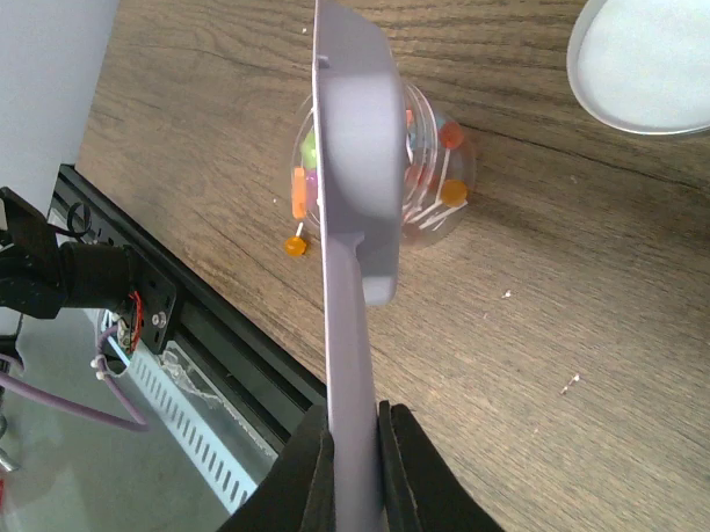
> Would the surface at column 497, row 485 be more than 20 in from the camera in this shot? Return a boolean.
false
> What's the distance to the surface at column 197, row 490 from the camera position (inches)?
14.3 in
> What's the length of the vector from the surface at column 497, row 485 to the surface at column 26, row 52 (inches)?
27.9 in
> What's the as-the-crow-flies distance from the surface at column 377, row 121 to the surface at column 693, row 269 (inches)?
5.8 in
